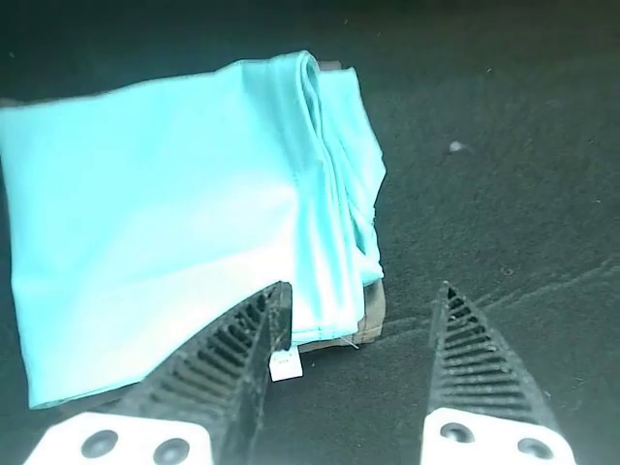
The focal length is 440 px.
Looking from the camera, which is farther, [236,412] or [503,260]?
[503,260]

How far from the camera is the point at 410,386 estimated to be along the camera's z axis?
0.250 metres

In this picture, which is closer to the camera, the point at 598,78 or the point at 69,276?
the point at 69,276

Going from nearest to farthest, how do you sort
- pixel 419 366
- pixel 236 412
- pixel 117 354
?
1. pixel 236 412
2. pixel 117 354
3. pixel 419 366

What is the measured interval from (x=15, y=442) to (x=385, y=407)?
0.196 meters

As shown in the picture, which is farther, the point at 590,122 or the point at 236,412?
the point at 590,122

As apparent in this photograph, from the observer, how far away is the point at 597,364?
0.860 feet

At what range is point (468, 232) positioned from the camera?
0.864 ft

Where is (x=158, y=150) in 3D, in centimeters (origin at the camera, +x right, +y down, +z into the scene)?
(-7.1, -3.6, 21.3)

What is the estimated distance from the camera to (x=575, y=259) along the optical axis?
26.9 cm

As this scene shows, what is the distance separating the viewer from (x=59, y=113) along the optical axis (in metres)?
0.213

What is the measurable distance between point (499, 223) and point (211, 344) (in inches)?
8.51

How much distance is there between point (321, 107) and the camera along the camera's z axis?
0.698 ft

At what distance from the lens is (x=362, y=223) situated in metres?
0.213

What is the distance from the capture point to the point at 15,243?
0.203 m

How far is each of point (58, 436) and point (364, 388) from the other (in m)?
0.198

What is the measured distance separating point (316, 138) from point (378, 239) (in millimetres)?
80

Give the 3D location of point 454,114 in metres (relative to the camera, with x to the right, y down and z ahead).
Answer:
(0.092, -0.068, 0.271)

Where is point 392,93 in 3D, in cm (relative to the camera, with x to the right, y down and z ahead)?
(5.3, -8.1, 26.9)

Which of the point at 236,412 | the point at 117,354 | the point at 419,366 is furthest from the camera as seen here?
the point at 419,366

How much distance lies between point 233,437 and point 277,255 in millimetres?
124

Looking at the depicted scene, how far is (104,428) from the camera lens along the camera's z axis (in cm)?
7.6

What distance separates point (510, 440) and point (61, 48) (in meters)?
0.283
